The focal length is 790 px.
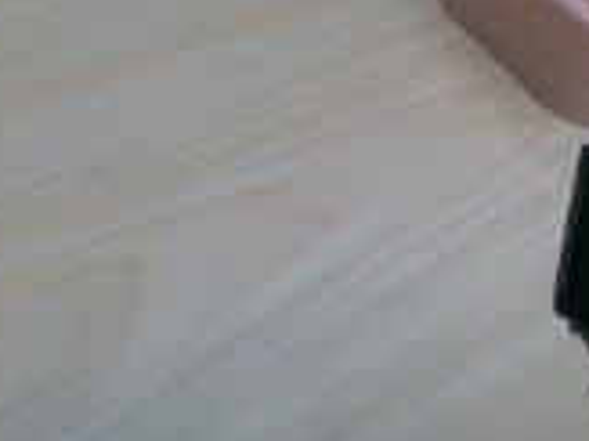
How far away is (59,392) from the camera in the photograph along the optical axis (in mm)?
180

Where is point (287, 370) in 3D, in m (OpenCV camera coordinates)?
(-0.002, 0.035, 0.191)

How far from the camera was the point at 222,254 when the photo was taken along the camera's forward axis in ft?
0.684

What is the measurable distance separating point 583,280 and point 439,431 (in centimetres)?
9.4

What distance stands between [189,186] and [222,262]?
2.7cm

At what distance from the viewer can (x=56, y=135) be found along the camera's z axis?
22.8 cm

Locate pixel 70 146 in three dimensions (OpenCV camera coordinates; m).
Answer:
(-0.066, -0.022, 0.225)

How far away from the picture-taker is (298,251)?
0.212m

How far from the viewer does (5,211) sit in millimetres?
209

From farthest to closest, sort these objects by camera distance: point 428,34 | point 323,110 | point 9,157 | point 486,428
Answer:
1. point 428,34
2. point 323,110
3. point 9,157
4. point 486,428

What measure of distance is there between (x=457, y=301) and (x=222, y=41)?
0.117 meters

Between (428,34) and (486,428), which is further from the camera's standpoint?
(428,34)

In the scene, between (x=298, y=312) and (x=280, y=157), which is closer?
(x=298, y=312)

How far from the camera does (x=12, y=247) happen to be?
0.202 metres

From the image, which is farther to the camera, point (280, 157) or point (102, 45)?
point (102, 45)

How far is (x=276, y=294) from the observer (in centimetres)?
20.3

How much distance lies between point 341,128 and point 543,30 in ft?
0.223

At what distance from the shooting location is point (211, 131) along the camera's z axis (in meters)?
0.236

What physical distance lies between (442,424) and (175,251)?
0.077 m

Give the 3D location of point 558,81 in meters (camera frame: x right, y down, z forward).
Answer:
(0.079, -0.043, 0.248)

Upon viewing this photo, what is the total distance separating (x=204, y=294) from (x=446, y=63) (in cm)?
12.1

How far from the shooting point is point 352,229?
218 mm

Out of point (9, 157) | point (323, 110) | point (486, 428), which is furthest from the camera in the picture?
point (323, 110)
